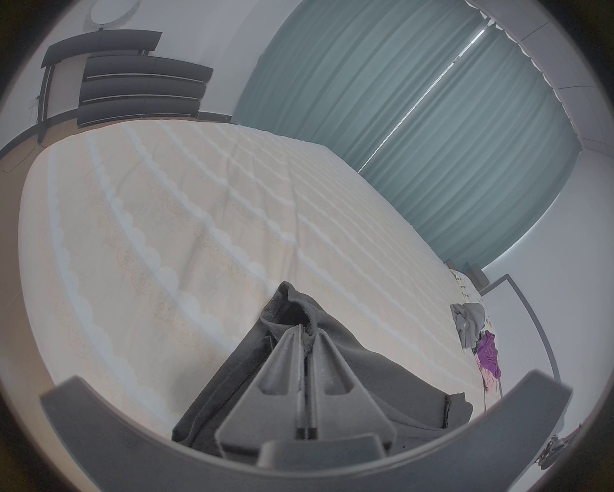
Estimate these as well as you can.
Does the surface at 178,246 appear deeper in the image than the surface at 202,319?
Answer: Yep
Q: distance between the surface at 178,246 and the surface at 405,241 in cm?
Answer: The straight-line distance between the surface at 178,246 and the surface at 405,241 is 78.9 centimetres.
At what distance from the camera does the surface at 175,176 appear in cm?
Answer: In this image, the depth of the surface at 175,176 is roughly 19.1 centimetres.
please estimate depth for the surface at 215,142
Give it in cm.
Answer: From the lens, the surface at 215,142 is about 30.6 centimetres away.
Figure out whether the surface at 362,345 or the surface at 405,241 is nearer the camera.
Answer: Of the surface at 405,241 and the surface at 362,345, the one in front from the camera's view is the surface at 362,345.
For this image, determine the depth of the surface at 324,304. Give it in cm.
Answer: Looking through the camera, the surface at 324,304 is about 20.8 centimetres away.
